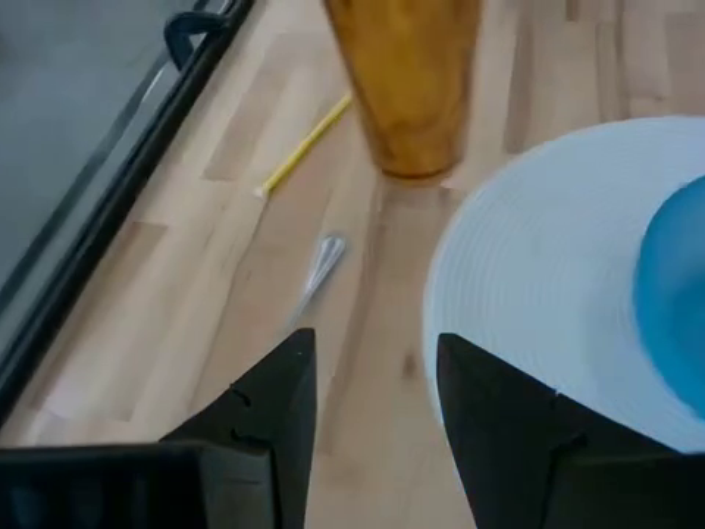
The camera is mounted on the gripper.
the yellow straw approach depth from fingertips ... 13 inches
L/R of the metal spoon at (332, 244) w.r.t. gripper ... Left
L/R of the yellow straw w.r.t. gripper ... Left
the metal spoon along-axis offset from the fingertips ... 10 inches
